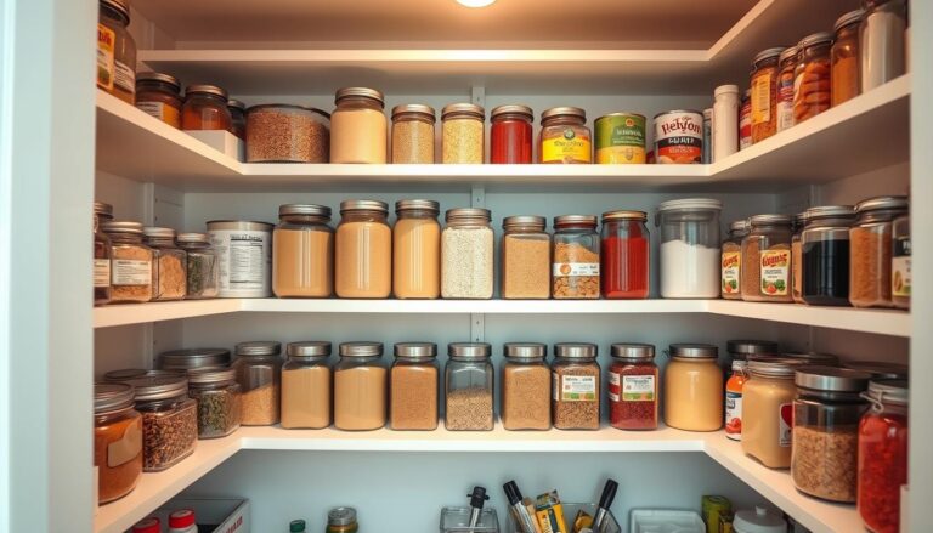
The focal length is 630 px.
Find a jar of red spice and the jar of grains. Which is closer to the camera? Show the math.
Jar of red spice: at (633, 387), depth ≈ 90.5 cm
Jar of grains: at (827, 431), depth ≈ 66.4 cm
Comparison: 66.4 < 90.5
Closer to the camera: jar of grains
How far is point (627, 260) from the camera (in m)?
0.91
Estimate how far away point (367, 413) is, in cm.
89.8
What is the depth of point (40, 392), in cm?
50.3
